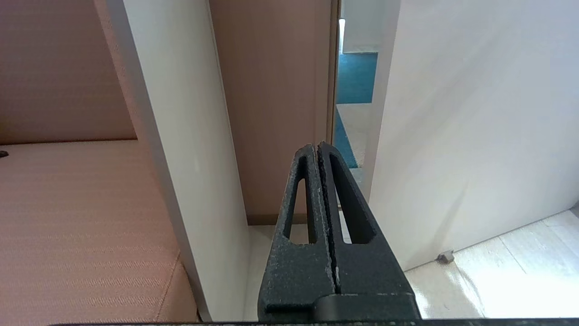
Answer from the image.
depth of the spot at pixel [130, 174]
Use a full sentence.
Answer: The scene depth at the spot at pixel [130, 174] is 728 mm.
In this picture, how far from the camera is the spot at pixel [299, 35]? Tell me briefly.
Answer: The spot at pixel [299, 35] sits 814 mm from the camera.
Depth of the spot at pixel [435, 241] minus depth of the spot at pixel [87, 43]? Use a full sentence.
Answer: The front-to-back separation from the spot at pixel [87, 43] back to the spot at pixel [435, 241] is 184 mm.
